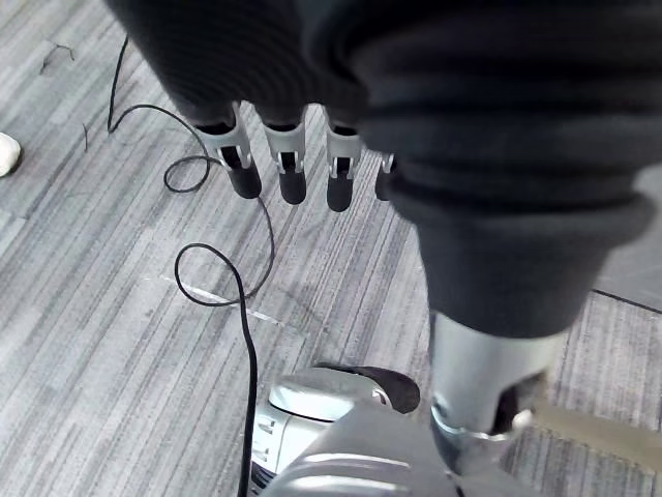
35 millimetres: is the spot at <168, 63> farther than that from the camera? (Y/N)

Y.

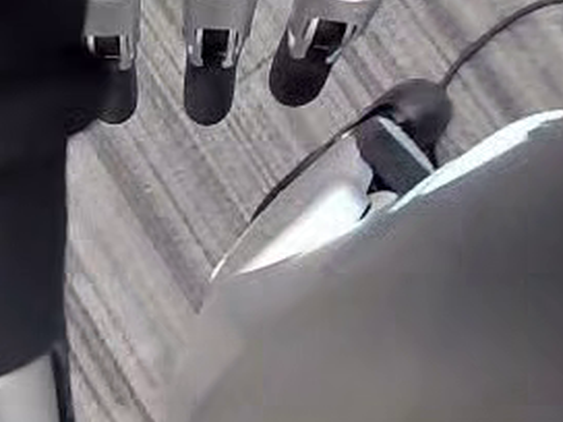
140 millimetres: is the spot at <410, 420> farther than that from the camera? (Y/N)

N.

